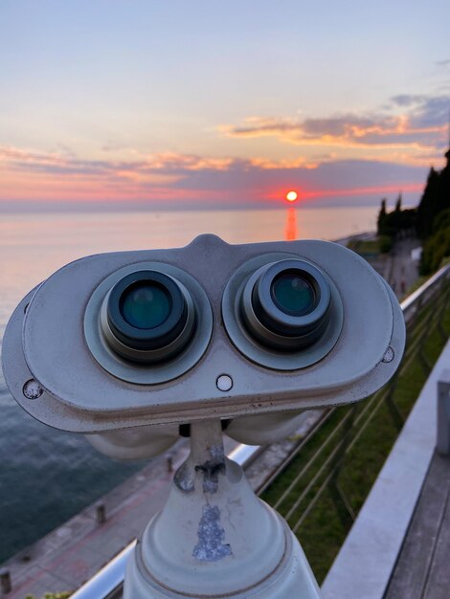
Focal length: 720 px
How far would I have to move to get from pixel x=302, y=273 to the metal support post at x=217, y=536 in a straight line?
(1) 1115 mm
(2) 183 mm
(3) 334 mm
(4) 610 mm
2
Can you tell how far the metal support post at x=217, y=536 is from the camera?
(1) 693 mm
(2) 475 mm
2
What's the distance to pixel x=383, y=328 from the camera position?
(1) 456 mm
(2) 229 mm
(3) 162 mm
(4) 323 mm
1
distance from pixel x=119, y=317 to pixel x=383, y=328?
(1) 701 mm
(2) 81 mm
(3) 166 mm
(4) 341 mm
3
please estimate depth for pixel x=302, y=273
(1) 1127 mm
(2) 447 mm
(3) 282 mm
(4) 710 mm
2
